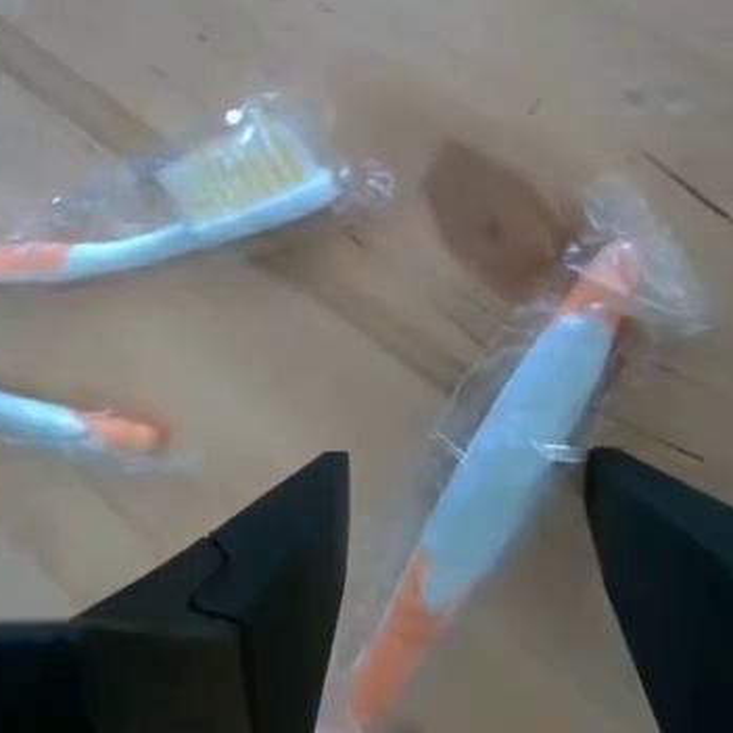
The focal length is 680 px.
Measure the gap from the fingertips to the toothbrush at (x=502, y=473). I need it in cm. about 0.5 cm
